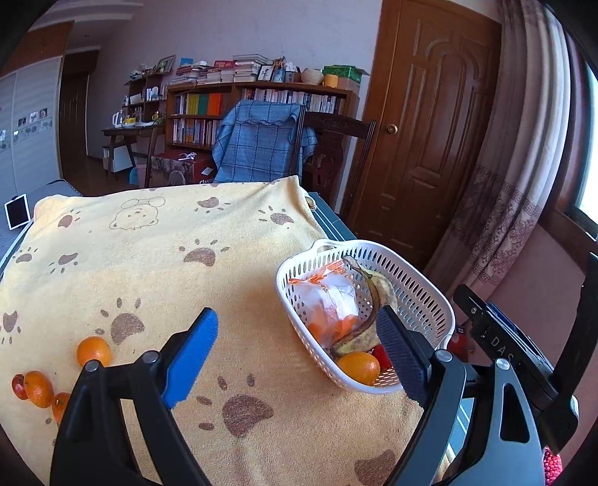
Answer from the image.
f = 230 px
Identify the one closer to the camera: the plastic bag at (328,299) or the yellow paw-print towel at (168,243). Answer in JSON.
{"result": "plastic bag"}
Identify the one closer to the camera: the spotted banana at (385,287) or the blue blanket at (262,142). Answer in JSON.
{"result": "spotted banana"}
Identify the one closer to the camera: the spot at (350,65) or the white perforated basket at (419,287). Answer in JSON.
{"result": "white perforated basket at (419,287)"}
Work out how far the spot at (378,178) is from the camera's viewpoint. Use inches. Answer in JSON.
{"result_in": 56.3}
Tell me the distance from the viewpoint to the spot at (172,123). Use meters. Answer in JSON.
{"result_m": 1.676}
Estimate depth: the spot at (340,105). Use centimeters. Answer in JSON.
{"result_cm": 115.7}
